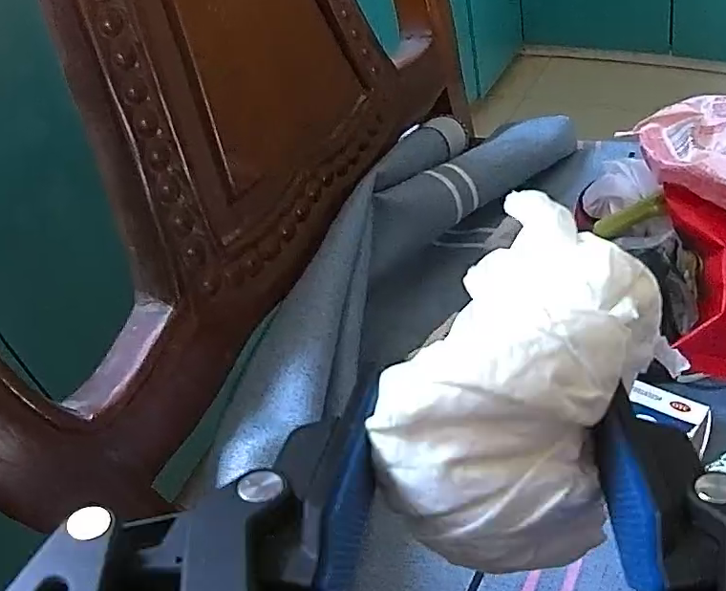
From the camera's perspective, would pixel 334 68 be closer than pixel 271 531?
No

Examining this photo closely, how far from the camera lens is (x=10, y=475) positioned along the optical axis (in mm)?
162

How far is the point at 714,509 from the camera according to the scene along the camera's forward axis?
0.065 metres

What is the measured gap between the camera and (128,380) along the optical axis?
8.18 inches

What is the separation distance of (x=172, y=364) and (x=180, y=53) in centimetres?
12.3

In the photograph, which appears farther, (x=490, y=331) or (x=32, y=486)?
(x=32, y=486)

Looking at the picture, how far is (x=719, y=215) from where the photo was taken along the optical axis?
0.693 ft

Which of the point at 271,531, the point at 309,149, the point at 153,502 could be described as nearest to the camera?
the point at 271,531

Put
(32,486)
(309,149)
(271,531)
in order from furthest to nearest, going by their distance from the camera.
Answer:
(309,149)
(32,486)
(271,531)

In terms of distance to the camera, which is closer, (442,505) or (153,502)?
(442,505)

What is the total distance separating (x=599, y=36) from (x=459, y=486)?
1618 mm

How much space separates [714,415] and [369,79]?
0.260 meters

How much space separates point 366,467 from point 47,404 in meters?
0.135

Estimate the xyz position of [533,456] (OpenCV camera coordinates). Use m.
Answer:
(0.027, 0.027, 0.091)

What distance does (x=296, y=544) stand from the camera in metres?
0.076

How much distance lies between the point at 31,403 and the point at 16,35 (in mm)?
505

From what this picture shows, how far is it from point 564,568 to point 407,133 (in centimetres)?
26.7

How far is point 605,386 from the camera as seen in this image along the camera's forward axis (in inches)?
3.60

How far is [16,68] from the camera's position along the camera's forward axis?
50.5 cm

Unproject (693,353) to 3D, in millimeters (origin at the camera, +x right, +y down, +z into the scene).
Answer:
(131, 26, 208)

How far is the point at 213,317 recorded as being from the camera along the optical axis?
24.0 cm

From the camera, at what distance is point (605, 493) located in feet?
0.300

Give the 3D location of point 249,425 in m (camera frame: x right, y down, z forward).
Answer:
(-0.046, 0.051, 0.226)
